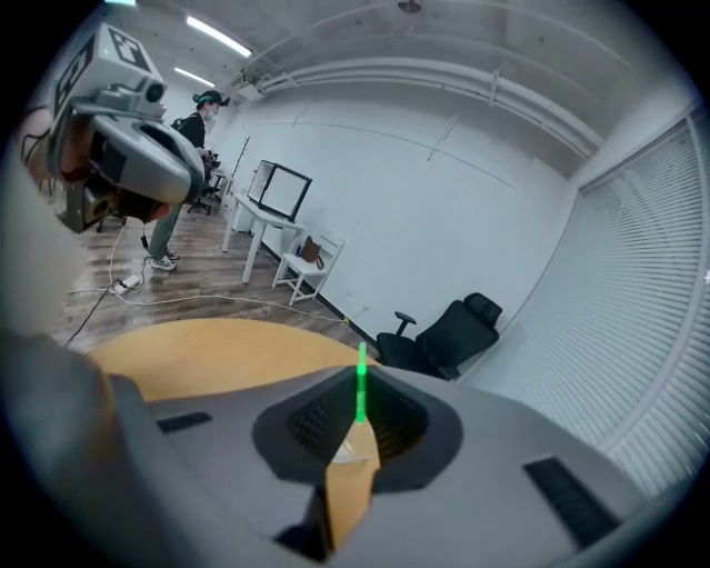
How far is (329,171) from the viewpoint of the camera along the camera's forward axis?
200.3 centimetres

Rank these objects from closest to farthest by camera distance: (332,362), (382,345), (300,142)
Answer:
(332,362), (382,345), (300,142)

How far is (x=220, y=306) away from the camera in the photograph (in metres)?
1.266

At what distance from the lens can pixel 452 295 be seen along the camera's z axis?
151.9cm

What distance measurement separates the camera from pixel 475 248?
1.378m

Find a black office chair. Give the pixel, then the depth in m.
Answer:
(451, 334), 1.333 m

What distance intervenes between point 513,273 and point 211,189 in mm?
5056

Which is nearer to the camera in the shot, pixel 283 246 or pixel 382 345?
pixel 382 345

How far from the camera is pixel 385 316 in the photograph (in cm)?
189.1

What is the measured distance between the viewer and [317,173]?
2092 mm

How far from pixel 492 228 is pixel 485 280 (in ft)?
1.664

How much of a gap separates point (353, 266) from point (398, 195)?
3.135 ft

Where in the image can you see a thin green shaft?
(360, 382)

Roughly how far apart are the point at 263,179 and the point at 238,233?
1.460 metres

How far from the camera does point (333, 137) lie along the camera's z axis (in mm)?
1923

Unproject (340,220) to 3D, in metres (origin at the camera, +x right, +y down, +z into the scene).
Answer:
(-0.181, -0.790, 2.009)

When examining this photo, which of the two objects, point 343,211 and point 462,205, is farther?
point 343,211

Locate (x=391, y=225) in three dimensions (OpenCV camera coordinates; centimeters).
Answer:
(39.7, -64.0, 173.6)

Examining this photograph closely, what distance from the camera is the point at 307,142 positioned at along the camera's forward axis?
2.128m
